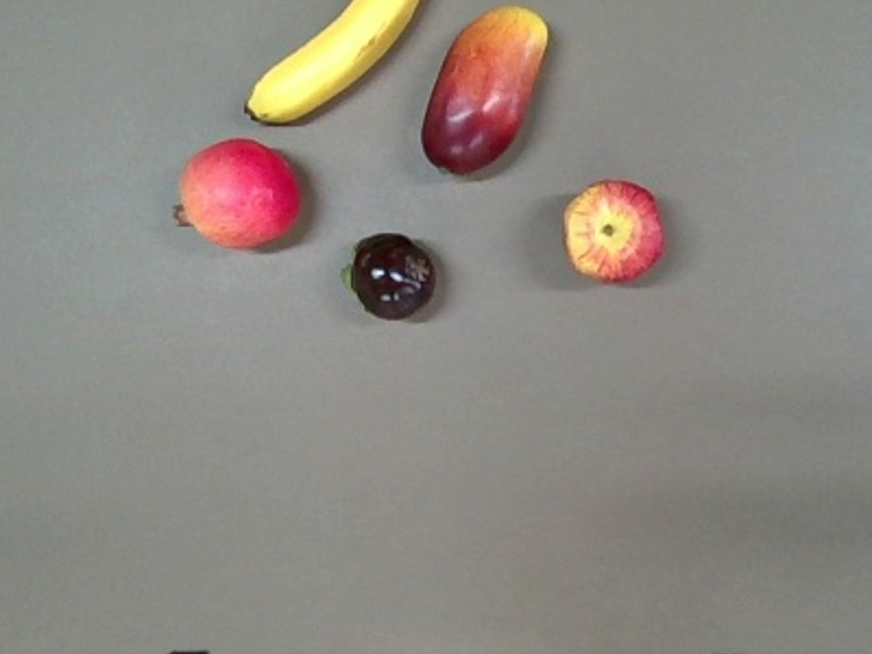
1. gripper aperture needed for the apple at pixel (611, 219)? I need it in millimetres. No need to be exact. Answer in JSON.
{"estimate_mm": 66}
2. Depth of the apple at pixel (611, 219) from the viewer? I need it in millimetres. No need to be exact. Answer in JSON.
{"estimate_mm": 558}
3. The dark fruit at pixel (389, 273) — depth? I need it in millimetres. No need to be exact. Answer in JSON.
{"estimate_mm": 581}
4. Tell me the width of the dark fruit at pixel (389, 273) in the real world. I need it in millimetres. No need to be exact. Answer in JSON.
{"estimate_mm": 60}
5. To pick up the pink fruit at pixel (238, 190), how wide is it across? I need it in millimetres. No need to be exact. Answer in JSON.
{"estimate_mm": 78}
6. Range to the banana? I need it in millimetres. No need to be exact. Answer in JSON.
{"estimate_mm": 584}
